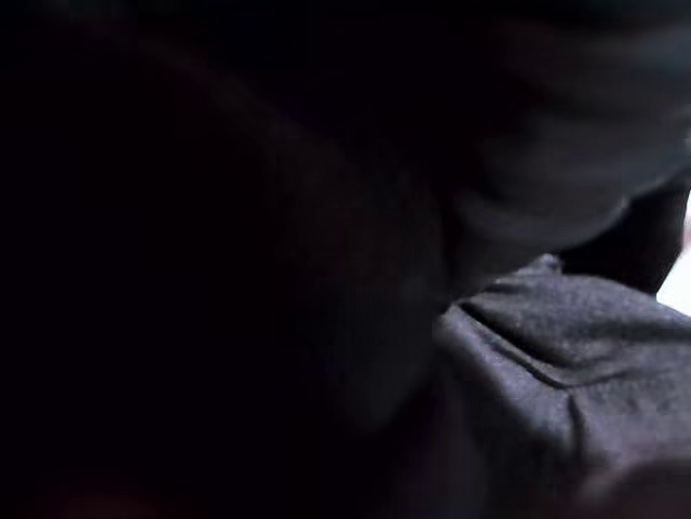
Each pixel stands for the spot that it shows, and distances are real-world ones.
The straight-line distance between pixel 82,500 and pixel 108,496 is 0.4 centimeters.
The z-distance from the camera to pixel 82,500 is 5.9 centimeters.
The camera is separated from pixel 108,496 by 6.1 centimeters.
